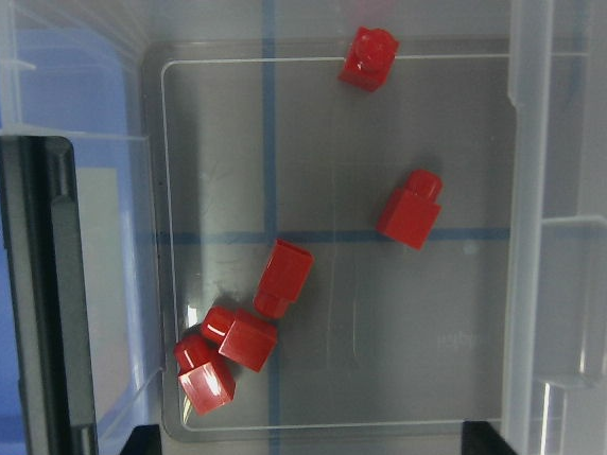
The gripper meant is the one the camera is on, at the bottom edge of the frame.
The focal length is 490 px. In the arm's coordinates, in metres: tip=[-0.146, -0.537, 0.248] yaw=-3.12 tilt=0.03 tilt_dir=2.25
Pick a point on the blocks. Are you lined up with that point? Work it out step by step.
Blocks: at (248, 340)
Going straight down, the gripper lands at: (282, 290)
Gap right in the picture ≈ -0.028 m
Gap up in the picture ≈ -0.039 m
Picture right, in the arm's axes = (cos(yaw), sin(yaw)) = (cos(-3.12), sin(-3.12)) = (-1.000, -0.022)
Picture up, in the arm's axes = (-sin(yaw), cos(yaw)) = (0.022, -1.000)
Move = gap right × picture right + gap up × picture up = -0.028 × (-1.000, -0.022) + (-0.039) × (0.022, -1.000) = (0.027, 0.040) m
Target = tip + move = (-0.146, -0.537) + (0.027, 0.040) = (-0.119, -0.497) m
Length of the move = √(0.027² + 0.040²) = 0.048 m
Lined up (within 0.02 m)? 0.048 ≥ 0.02, so no
